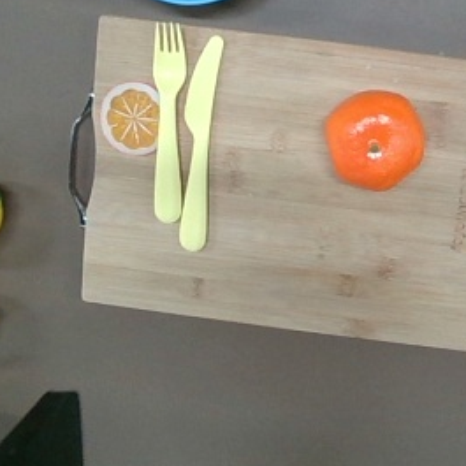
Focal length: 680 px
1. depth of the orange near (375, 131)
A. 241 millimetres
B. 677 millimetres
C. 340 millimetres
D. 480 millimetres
D
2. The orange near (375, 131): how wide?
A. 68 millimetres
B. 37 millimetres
A
